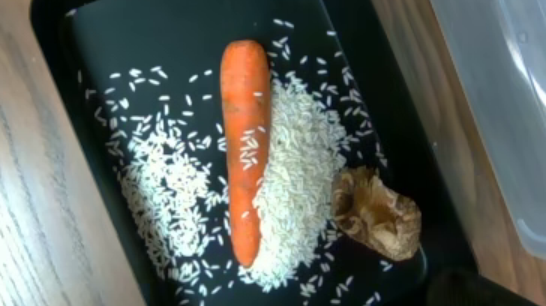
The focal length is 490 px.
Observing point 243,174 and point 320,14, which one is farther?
point 320,14

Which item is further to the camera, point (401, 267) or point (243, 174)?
point (401, 267)

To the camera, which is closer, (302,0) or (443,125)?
(302,0)

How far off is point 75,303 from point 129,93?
0.436ft

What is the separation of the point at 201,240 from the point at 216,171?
44 mm

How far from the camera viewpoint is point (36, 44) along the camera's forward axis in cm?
27.9

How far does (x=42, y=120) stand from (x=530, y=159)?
0.982 ft

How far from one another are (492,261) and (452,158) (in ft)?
0.252

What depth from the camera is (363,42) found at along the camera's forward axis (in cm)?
31.8

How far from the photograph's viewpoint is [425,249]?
1.130ft

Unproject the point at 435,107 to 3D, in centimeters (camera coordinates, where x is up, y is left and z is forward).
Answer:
(3.2, -10.9, 35.1)

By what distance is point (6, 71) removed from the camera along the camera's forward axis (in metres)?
0.275

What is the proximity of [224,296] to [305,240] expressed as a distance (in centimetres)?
6.2

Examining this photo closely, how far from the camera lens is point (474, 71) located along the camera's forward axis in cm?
33.8

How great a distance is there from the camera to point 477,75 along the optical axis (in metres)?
0.337

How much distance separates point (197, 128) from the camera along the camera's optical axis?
304mm

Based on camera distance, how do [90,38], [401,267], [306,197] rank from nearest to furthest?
[90,38] < [306,197] < [401,267]

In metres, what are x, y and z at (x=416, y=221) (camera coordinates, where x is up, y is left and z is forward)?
(-0.041, -0.086, 0.317)

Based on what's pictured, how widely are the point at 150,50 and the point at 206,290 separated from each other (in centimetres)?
15.4

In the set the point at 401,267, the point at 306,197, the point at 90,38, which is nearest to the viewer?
the point at 90,38

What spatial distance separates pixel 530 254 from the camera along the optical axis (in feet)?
1.214

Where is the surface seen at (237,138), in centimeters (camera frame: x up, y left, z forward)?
(0.9, 2.2, 29.1)

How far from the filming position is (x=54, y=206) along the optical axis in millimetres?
284
